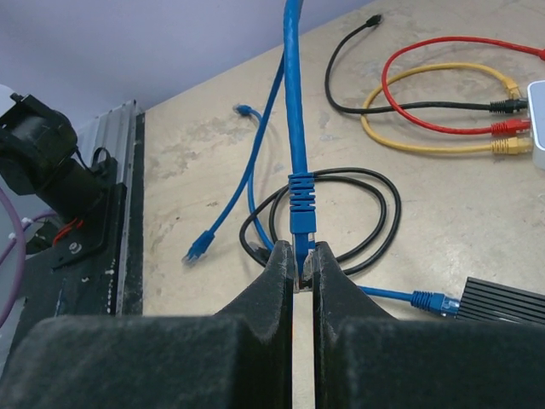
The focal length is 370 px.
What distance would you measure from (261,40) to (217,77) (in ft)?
0.373

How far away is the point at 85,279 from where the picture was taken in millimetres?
434

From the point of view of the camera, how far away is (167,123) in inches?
25.20

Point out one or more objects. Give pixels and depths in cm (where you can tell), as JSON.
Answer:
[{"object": "coiled black cable", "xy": [384, 208]}, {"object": "black ribbed switch", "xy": [528, 305], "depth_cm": 21.1}]

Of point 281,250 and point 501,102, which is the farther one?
point 501,102

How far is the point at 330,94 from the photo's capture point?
0.501 m

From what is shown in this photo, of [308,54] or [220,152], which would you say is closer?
[220,152]

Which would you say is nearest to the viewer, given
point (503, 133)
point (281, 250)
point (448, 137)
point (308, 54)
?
point (281, 250)

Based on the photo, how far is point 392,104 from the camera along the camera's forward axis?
39.9 centimetres

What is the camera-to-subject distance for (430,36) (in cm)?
51.5

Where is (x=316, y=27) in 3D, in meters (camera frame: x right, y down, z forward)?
(0.085, -0.339, 0.706)

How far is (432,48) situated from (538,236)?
1.095ft

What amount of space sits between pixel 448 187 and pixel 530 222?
7.5cm

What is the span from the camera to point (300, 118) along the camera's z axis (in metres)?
0.137

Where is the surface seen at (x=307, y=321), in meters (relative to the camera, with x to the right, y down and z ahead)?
(0.029, 0.094, 0.294)

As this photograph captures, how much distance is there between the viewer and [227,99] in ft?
2.021

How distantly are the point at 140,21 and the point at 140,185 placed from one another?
1.016 ft

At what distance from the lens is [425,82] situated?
17.57 inches
